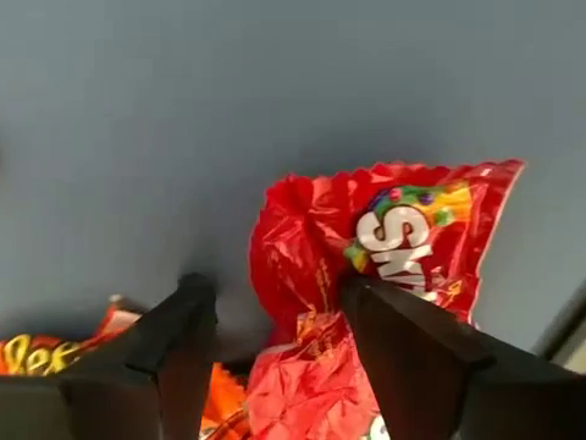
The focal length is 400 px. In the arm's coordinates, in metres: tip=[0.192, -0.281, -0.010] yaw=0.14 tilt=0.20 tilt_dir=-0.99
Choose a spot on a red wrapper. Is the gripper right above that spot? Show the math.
Red wrapper: at (387, 269)
Spot straight below the gripper: (279, 292)
Offset right in the picture: about 0.021 m
Offset up in the picture: about 0.018 m
Picture right, in the arm's axes = (cos(yaw), sin(yaw)) = (cos(0.14), sin(0.14)) = (0.990, 0.140)
Picture up, in the arm's axes = (-sin(yaw), cos(yaw)) = (-0.140, 0.990)
Move = offset right * picture right + offset up * picture up = 0.021 * (0.990, 0.140) + 0.018 * (-0.140, 0.990) = (0.018, 0.021) m
New position = tip + move = (0.192, -0.281) + (0.018, 0.021) = (0.210, -0.260) m
Length of the move = sqrt(0.018^2 + 0.021^2) = 0.028 m
Lined up (within 0.02 m)? 0.028 >= 0.02, so no
